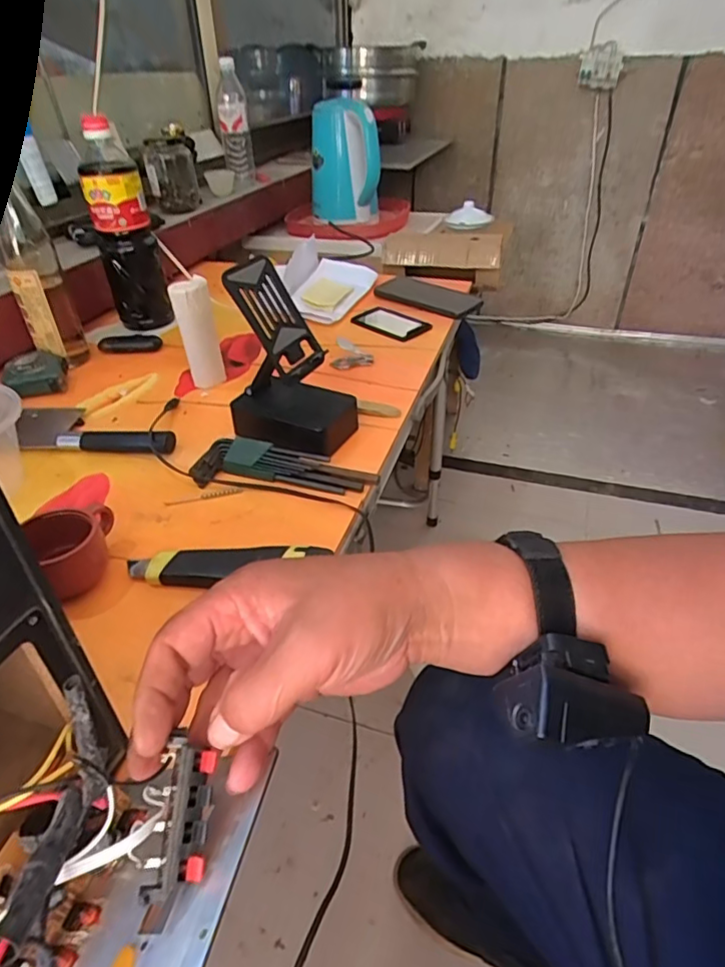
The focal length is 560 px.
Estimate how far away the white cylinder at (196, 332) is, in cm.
67.1
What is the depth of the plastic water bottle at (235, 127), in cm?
117.3
